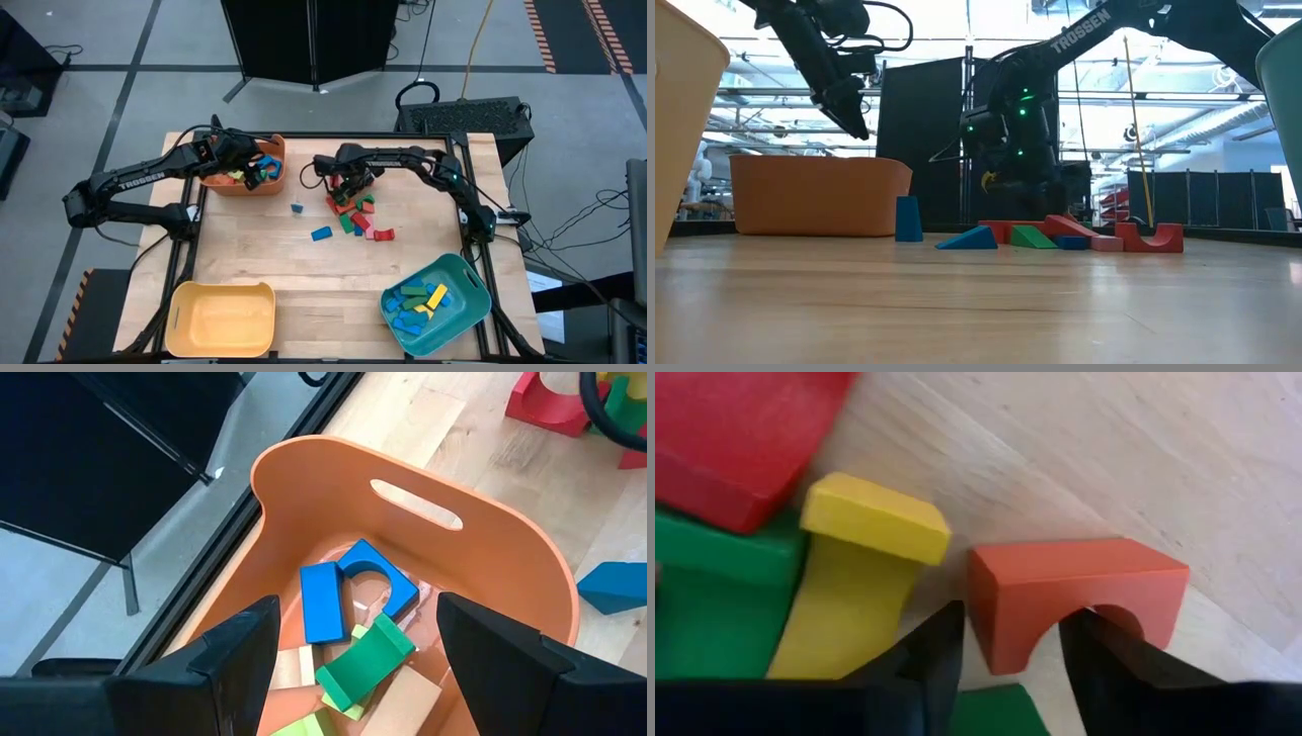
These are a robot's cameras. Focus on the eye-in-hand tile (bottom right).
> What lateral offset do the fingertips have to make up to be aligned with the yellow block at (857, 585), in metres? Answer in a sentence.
In the left-right direction, the yellow block at (857, 585) is displaced from the claw by 0.040 metres left.
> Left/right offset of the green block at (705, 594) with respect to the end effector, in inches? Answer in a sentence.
Laterally, the green block at (705, 594) lies away from the gripper tips by 2.8 inches left.
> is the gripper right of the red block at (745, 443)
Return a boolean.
true
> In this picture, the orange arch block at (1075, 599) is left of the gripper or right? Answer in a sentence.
Measured against the claw, the orange arch block at (1075, 599) lies right.
